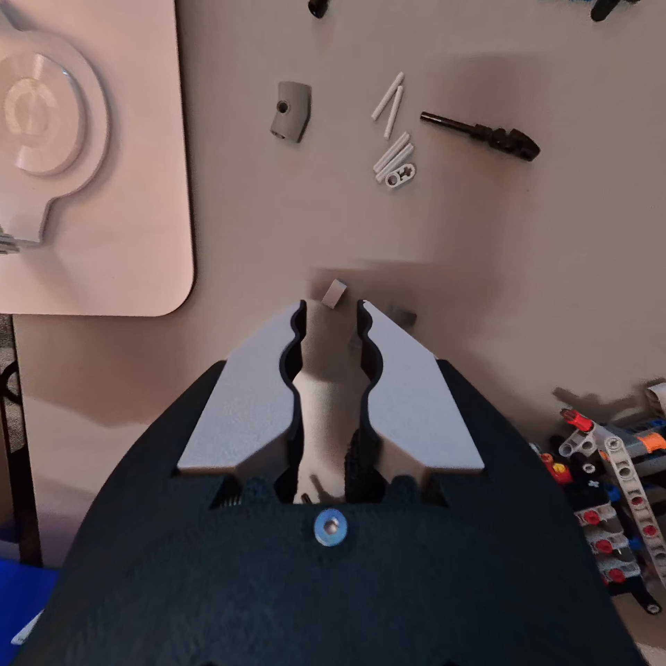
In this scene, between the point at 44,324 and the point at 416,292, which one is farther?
the point at 44,324

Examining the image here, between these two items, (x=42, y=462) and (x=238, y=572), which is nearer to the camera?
(x=238, y=572)

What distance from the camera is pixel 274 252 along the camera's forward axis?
0.540 feet

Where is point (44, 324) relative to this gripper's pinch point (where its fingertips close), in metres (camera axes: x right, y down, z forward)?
(-0.199, 0.010, 0.040)

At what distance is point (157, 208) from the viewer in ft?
0.543

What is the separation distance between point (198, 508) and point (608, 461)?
0.178 meters

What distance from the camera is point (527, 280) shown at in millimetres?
149

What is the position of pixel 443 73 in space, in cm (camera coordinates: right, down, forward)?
(5.5, -13.0, 13.9)

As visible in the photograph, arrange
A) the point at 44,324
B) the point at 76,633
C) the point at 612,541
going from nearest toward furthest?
the point at 76,633, the point at 612,541, the point at 44,324

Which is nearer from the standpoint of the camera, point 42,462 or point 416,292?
point 416,292

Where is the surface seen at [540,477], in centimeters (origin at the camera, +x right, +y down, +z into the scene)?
(4.5, 3.1, 6.0)

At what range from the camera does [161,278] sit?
172 millimetres

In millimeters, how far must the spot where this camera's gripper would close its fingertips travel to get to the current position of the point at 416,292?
48

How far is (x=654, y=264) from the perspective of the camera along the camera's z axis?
0.460 feet

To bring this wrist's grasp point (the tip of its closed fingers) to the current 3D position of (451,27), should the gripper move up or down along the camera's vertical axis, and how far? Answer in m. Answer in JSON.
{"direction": "up", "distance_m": 0.133}

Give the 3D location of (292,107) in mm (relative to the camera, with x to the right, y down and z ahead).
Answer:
(-21, -116, 144)

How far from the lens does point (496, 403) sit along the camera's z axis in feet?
0.531

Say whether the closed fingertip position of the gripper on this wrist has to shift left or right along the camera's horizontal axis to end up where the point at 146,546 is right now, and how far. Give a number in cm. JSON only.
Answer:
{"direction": "left", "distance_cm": 3.3}

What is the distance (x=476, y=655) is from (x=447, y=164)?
17.5cm

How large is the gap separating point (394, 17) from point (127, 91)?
0.148 metres

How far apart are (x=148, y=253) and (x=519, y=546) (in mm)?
208

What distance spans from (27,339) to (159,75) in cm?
19.3

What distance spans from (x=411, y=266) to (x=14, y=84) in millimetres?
242

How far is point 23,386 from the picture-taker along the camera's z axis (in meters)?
0.203

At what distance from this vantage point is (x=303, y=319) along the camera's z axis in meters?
0.125

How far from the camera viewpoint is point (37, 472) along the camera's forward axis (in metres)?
0.214

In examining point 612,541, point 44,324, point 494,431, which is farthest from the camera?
point 44,324
